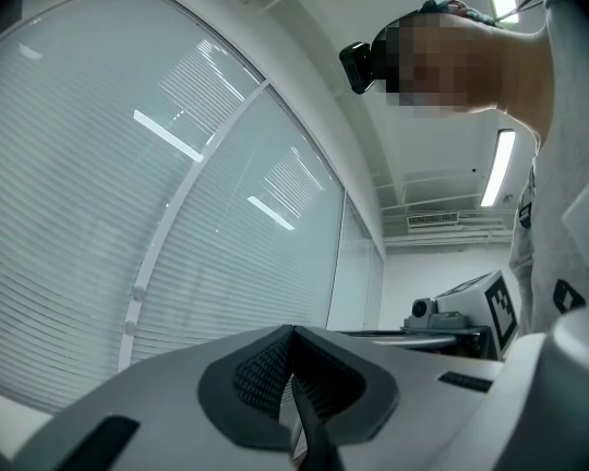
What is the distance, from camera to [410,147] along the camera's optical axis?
5.836 ft

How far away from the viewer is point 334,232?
118.9 centimetres

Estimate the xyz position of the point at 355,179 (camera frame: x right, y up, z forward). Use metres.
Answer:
(0.637, 0.602, 1.661)

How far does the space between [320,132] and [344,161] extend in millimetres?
435

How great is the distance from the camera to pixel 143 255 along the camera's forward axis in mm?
342

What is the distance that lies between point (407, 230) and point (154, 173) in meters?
3.199

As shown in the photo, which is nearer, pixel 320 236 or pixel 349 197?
pixel 320 236

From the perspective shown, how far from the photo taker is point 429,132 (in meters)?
1.528

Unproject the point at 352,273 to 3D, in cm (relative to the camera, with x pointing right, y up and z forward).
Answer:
(53.8, -34.1, 143.8)

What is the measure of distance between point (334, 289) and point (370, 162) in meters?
1.989

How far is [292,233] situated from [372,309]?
6.157 ft

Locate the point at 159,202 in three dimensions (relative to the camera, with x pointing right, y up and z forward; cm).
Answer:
(-38.1, 10.2, 39.0)

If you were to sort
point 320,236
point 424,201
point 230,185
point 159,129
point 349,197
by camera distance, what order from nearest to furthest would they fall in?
point 159,129 → point 230,185 → point 320,236 → point 349,197 → point 424,201

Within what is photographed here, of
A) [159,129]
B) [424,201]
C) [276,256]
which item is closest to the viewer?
[159,129]

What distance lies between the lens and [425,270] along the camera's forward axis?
241.2 cm

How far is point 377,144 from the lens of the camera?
191.5cm

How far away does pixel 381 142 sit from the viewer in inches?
73.59

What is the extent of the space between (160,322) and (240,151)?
676 mm

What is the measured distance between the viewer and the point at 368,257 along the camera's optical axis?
6.214 ft

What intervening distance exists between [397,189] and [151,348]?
3122mm

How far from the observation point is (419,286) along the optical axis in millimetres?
2341

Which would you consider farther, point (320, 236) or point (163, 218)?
point (320, 236)
